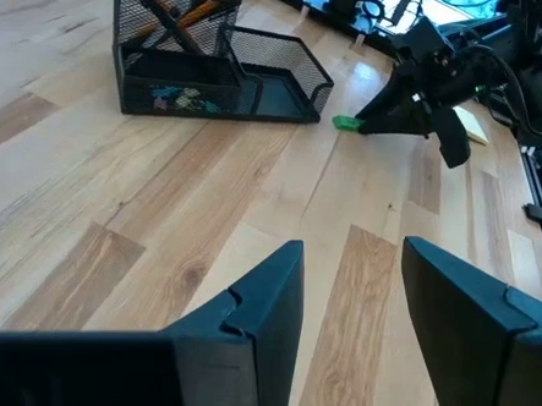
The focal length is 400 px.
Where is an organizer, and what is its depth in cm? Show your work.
Location: (212, 70)
Opposite edges: (114, 38), (307, 47)
Apparent size = √((307 − 114)² + (47 − 38)²) = 193 px
Real size ≈ 21.6 cm
Distance from the camera = focal length × real size / apparent size = 400 × 21.6 / 193 = 44.8 cm
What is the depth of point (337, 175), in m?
0.405
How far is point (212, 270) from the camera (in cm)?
27.6
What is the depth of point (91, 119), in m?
0.332
